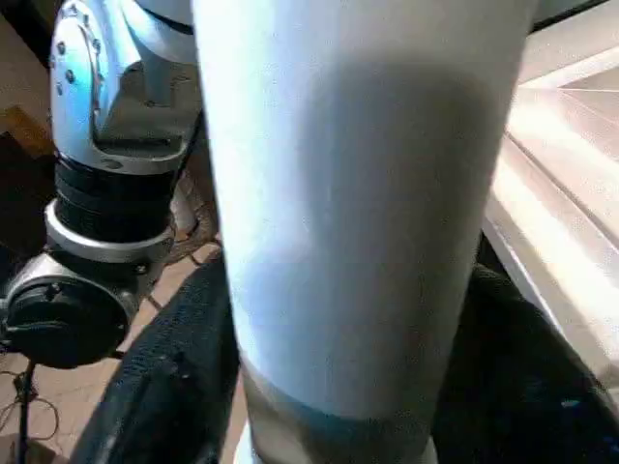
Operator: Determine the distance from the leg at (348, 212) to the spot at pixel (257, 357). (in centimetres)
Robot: 3.3 cm
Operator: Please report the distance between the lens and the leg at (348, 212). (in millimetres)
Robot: 48 mm
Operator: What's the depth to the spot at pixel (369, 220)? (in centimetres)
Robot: 4.9 cm
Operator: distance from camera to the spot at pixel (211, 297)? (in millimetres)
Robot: 74 mm
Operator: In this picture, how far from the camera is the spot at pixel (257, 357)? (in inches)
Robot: 2.6 in
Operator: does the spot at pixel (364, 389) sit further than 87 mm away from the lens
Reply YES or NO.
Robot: NO
